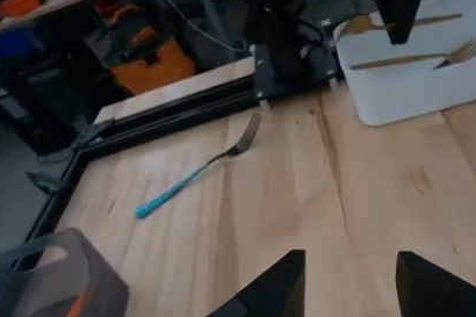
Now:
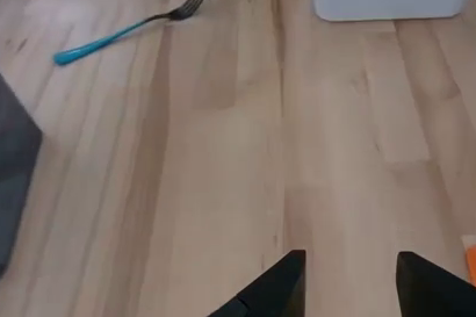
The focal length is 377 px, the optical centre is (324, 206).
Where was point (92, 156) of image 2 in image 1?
[171, 305]
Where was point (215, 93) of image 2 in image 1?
[278, 220]
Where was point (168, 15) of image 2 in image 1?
[227, 153]
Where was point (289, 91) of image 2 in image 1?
[349, 204]
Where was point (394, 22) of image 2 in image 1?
[441, 112]
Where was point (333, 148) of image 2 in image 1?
hidden
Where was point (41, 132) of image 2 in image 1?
[127, 287]
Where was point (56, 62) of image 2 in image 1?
[137, 216]
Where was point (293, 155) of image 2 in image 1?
[365, 273]
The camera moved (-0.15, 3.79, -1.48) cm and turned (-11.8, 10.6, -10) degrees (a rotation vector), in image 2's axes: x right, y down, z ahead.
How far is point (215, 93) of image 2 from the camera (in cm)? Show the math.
In image 1: (278, 220)
Lens distortion: small
Corrected for the turn = (278, 220) rotated by (11.8, -10.6, 10) degrees = (209, 126)
Parallax in y = 126 − 93 = 33 px
Pixels from centre = 126 − 206 = -80 px
Depth = (focal length × move down − pixels from centre × move ahead) / parallax = (377 × 3.79 − (-80) × (-1.48)) / 33 = (1428.83 − 118.4) / 33 = 1310.43 / 33 = 39.7 cm
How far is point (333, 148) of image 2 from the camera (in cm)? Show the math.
In image 1: hidden, so can't triangulate
Depth by eye ≈ 35.2 cm
